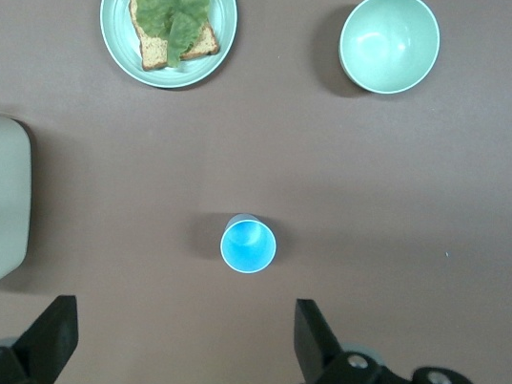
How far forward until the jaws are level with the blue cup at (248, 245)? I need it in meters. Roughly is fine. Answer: 0.42 m
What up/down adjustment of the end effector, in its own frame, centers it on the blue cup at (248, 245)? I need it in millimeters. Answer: down: 81 mm
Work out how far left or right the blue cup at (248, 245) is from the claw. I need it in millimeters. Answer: right: 71 mm
